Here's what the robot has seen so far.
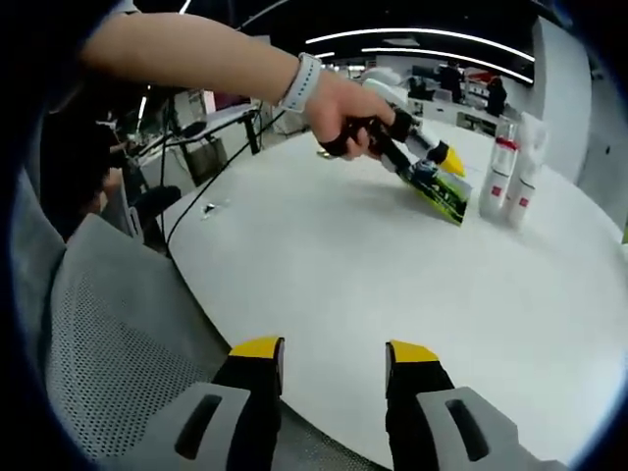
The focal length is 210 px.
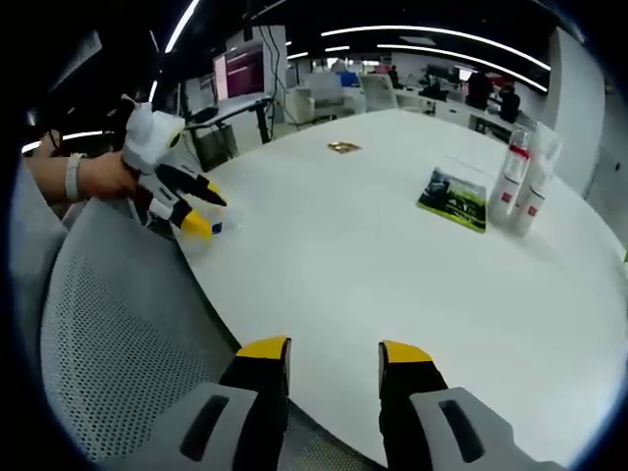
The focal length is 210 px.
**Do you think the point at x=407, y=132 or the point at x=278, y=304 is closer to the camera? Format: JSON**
{"result": "point at x=278, y=304"}

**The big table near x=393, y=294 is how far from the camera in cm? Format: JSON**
{"result_cm": 19.1}

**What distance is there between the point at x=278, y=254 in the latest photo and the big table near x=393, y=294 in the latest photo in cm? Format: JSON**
{"result_cm": 13.5}

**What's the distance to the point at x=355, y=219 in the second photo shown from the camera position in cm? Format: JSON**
{"result_cm": 27.2}

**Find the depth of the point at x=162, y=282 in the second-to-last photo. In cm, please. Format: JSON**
{"result_cm": 21.1}

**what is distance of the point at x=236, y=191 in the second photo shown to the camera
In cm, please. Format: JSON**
{"result_cm": 35.1}

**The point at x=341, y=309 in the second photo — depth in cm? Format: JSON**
{"result_cm": 18.5}

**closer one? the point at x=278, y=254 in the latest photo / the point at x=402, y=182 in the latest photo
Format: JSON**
{"result": "point at x=278, y=254 in the latest photo"}

